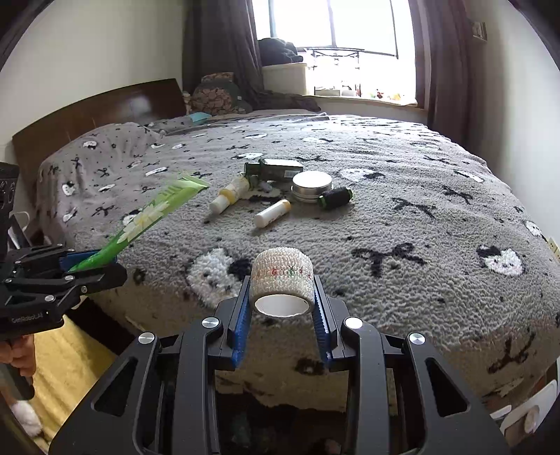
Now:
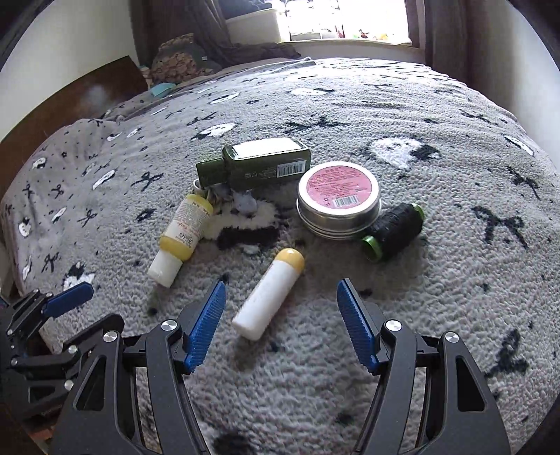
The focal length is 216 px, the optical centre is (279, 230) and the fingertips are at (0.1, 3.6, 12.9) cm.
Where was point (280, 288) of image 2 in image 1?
[278, 210]
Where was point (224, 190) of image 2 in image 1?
[255, 180]
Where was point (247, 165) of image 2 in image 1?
[270, 167]
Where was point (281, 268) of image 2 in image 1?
[279, 203]
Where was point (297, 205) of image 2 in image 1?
[292, 188]
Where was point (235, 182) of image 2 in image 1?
[263, 175]
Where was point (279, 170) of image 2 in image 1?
[285, 173]
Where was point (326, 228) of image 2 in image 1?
[303, 194]
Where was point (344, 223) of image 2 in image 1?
[311, 191]
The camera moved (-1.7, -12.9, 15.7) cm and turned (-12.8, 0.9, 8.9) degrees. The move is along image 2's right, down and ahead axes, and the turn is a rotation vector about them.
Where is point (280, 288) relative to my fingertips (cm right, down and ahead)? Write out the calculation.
Same point in image 1: (278, 210)
Lens distortion: small
Without the rotation = (278, 210) rotated by (12.8, -0.9, -8.9) degrees = (267, 160)
Disparity in y = 160 - 288 = -128 px
Pixels from centre = 160 - 230 = -70 px
Depth = (focal length * move down - pixels from centre * move ahead) / disparity = (216 * (-12.9) - (-70) * 15.7) / (-128) = (-2786.4 - (-1099)) / (-128) = -1687.4 / (-128) = 13.2 cm
Right of the camera ≈ 0.1 cm
Down from the camera ≈ 3.7 cm
Offset = (right, down, depth) - fingertips = (0.1, 3.7, 13.2) - (0.1, 3.6, 12.9) = (0.0, 0.1, 0.3) cm
Is that point where the fingertips would close? yes
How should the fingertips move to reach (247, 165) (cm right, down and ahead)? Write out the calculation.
Same point in image 1: (270, 167)
Lens distortion: small
Without the rotation = (270, 167) rotated by (12.8, -0.9, -8.9) degrees = (251, 113)
Disparity in y = 113 - 165 = -52 px
Pixels from centre = 113 - 230 = -117 px
Depth = (focal length * move down - pixels from centre * move ahead) / disparity = (216 * (-12.9) - (-117) * 15.7) / (-52) = (-2786.4 - (-1836.9)) / (-52) = -949.5 / (-52) = 18.3 cm
Right of the camera ≈ -2.8 cm
Down from the camera ≈ -5.7 cm
Offset = (right, down, depth) - fingertips = (-2.8, -5.7, 18.3) - (0.1, 3.6, 12.9) = (-2.9, -9.3, 5.4) cm
Is that point where the fingertips would close? no
